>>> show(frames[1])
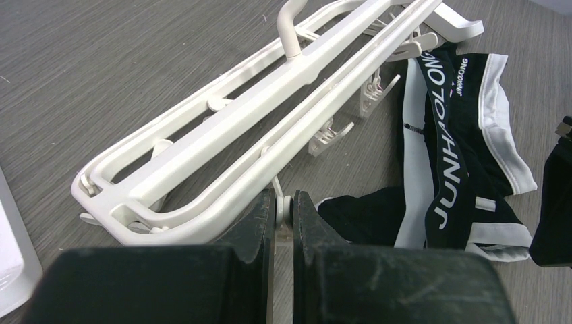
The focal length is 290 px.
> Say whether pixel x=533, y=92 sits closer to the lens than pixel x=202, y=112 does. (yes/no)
no
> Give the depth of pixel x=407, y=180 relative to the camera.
about 221 millimeters
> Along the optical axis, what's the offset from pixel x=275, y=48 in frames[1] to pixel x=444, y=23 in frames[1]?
about 90 millimeters
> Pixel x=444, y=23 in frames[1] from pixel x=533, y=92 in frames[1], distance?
about 135 millimeters
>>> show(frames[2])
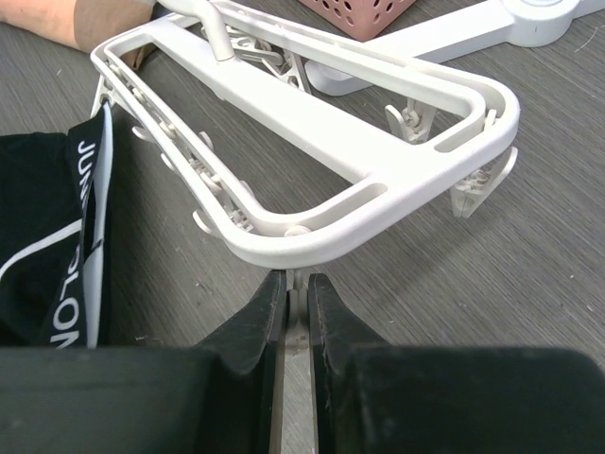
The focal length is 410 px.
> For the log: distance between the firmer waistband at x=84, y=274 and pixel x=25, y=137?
about 175 millimeters
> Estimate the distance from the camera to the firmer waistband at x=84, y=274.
about 300 millimeters
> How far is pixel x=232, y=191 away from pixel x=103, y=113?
about 243 millimeters
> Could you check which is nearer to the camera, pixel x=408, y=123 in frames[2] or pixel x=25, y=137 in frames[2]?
pixel x=408, y=123 in frames[2]
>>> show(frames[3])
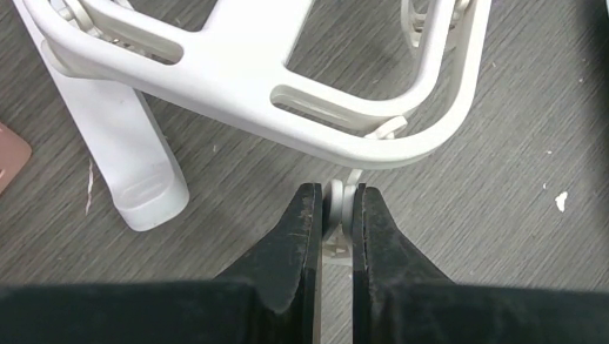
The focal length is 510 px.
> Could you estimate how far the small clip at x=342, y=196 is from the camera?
about 132 millimeters
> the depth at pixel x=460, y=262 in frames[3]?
about 260 millimeters
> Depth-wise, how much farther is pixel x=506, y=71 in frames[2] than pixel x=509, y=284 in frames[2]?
about 52 millimeters
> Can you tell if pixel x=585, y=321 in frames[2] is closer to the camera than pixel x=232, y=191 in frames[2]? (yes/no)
no
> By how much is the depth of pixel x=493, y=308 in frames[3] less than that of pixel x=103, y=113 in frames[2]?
310 millimeters
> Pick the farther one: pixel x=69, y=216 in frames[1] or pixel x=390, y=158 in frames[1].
pixel x=390, y=158 in frames[1]
